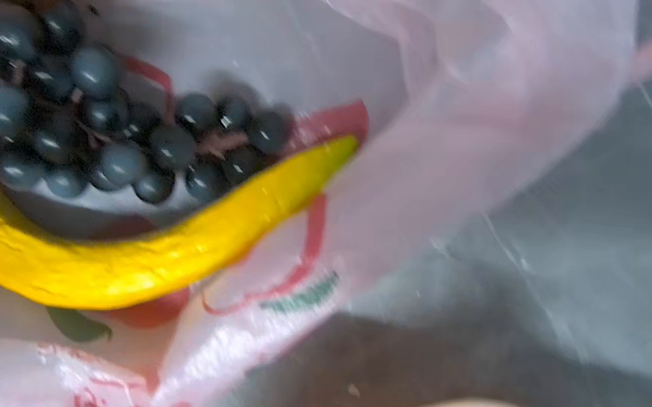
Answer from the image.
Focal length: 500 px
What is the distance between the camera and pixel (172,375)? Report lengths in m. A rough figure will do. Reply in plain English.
The depth of pixel (172,375) is 0.19 m.
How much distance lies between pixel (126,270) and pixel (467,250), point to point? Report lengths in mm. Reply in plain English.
Straight-line distance, pixel (126,270) to pixel (467,250): 154 mm.
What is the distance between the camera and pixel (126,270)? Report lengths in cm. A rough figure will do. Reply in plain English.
From the viewpoint of this photo, pixel (126,270) is 20 cm away.
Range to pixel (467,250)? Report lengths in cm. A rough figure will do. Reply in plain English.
From where the picture was taken, pixel (467,250) is about 24 cm away.
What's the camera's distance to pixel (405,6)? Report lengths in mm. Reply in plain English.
The camera is separated from pixel (405,6) by 240 mm.
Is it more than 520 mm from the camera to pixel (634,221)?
no
